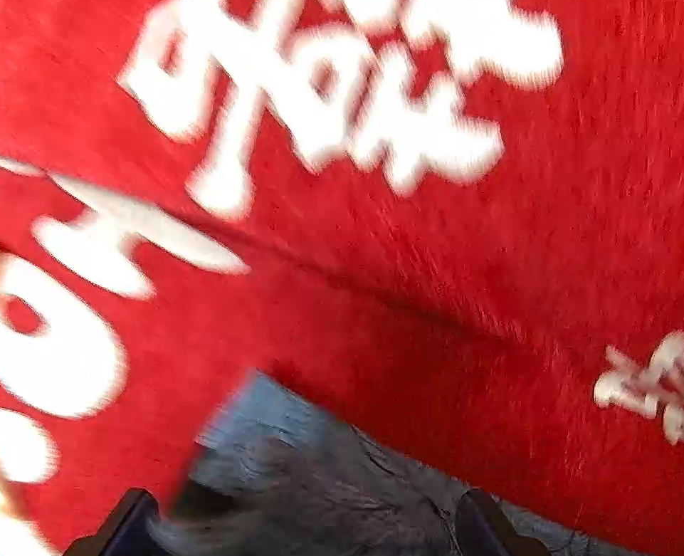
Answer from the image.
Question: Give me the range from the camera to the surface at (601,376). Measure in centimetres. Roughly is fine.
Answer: 26cm from the camera.

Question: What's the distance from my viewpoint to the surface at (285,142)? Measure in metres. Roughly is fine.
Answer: It's 0.21m away.

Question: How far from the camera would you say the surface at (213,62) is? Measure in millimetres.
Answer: 188mm or so.

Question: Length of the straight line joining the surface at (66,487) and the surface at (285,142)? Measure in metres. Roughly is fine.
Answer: ~0.18m

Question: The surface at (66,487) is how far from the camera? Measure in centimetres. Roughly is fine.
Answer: 14cm or so.

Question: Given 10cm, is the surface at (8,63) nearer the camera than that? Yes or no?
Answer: no

